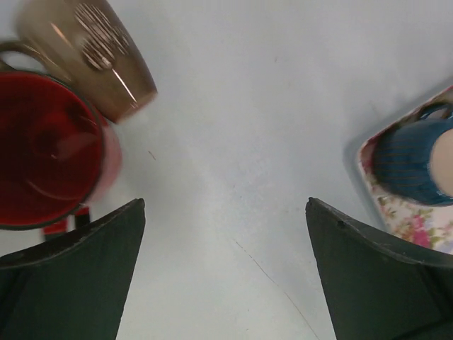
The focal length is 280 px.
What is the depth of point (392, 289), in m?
0.071
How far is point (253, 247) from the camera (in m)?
0.269
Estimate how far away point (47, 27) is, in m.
0.173
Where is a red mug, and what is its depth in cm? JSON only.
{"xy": [60, 151], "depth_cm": 22.6}
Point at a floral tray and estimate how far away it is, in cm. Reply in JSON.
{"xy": [425, 226], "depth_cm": 31.1}
